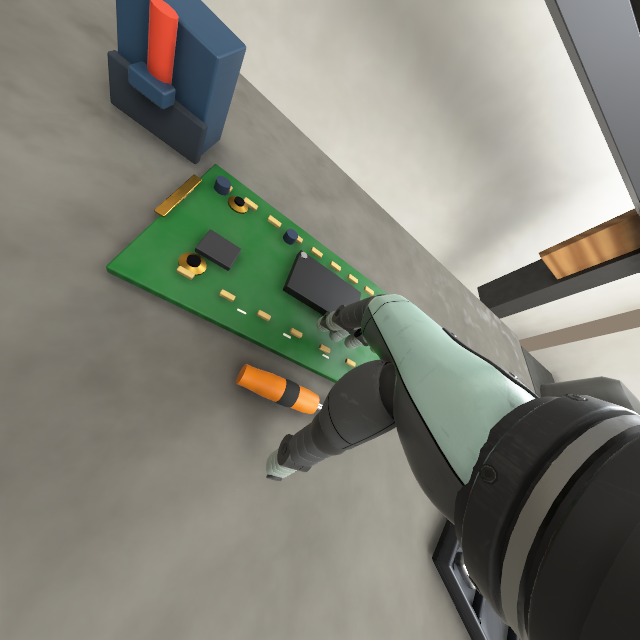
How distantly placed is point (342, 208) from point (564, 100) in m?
1.17

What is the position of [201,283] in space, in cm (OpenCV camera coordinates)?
(-9.4, -2.9, 18.9)

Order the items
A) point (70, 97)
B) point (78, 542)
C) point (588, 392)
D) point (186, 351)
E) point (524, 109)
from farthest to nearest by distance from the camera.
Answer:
point (588, 392)
point (524, 109)
point (70, 97)
point (186, 351)
point (78, 542)

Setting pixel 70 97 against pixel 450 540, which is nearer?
pixel 70 97

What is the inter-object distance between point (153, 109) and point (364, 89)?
3.624 ft

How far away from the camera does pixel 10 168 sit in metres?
0.15

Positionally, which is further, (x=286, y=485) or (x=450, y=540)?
(x=450, y=540)

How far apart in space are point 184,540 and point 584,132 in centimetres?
160.5

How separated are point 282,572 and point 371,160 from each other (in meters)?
1.39

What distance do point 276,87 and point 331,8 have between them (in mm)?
307

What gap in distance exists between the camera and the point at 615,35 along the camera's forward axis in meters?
0.44

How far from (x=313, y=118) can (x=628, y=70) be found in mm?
965

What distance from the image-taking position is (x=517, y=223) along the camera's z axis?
1.24m

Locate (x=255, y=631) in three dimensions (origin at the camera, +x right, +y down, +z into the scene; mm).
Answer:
(-37, 181, 138)

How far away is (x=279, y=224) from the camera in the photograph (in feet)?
0.86

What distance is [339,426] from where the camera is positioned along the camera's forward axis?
104mm

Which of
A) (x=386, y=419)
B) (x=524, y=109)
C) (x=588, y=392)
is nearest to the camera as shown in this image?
(x=386, y=419)

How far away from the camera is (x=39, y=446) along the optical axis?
118 millimetres

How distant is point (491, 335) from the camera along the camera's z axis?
0.56m

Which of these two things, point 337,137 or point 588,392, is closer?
point 337,137

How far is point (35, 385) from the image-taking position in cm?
12.5

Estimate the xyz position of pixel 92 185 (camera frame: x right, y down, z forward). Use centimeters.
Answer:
(-16.9, -10.0, 17.7)

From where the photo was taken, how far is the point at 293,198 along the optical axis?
31.3cm
